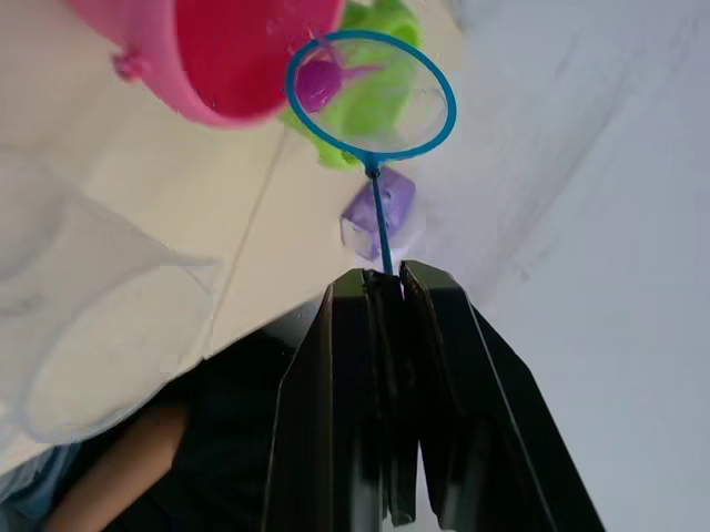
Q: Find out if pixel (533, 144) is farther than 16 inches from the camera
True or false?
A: True.
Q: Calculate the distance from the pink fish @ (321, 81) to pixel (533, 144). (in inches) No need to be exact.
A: 25 inches.
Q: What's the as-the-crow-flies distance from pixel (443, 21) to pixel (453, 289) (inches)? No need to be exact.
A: 26 inches.
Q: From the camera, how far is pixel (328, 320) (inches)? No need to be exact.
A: 3 inches.
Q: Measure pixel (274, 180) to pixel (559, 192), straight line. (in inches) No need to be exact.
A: 20 inches.
